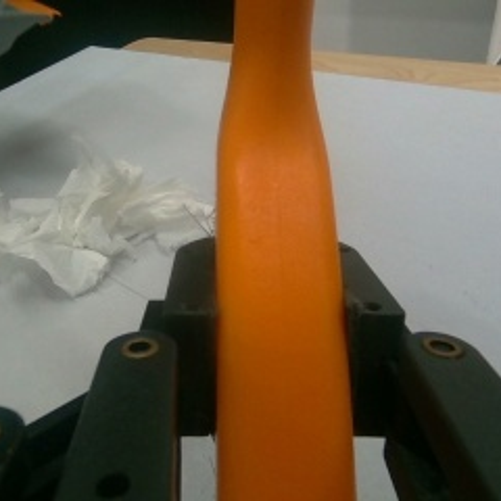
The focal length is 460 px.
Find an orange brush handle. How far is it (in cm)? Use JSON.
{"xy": [282, 372], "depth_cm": 7.3}
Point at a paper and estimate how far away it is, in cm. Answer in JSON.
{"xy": [72, 230], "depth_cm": 28.6}
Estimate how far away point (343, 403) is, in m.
0.072
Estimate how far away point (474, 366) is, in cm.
6.6
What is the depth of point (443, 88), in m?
0.385
